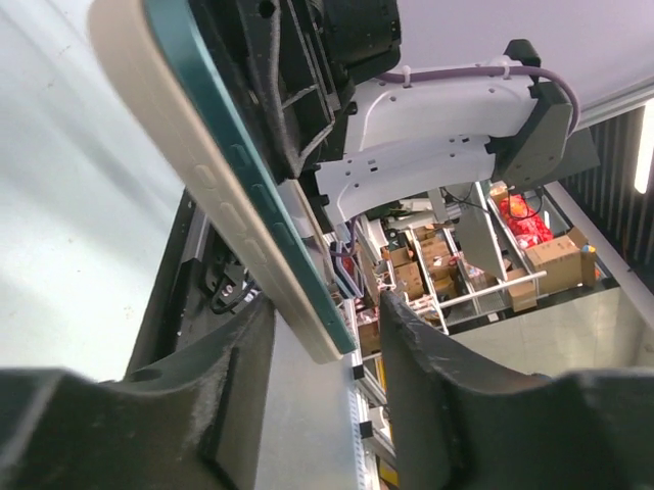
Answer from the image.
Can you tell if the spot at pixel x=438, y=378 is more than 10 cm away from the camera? No
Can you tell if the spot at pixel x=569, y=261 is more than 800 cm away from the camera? No
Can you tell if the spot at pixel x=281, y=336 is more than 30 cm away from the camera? Yes
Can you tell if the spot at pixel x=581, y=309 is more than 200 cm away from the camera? Yes
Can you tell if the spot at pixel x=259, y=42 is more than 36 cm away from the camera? No
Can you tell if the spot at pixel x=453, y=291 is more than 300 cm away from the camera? Yes
